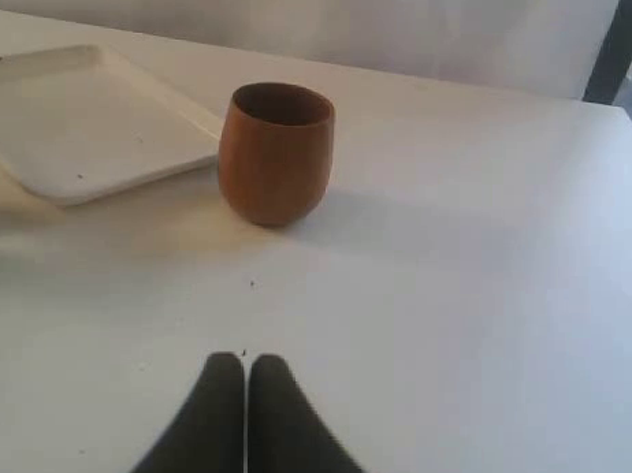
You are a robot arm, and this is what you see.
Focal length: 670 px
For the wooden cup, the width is 7.1 cm.
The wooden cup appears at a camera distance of 40.0 cm.
